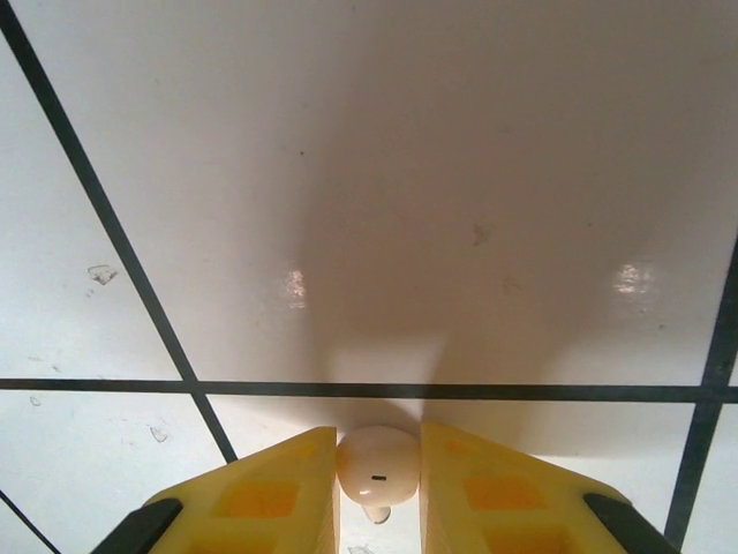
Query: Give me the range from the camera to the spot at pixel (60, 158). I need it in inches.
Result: 3.0 in
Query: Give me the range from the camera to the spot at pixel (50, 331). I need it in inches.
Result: 4.0 in
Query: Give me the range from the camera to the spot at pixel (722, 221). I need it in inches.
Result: 2.4 in
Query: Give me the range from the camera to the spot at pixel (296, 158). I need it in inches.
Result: 2.7 in
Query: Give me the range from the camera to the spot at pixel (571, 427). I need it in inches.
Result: 3.4 in
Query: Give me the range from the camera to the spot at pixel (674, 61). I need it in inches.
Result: 2.0 in
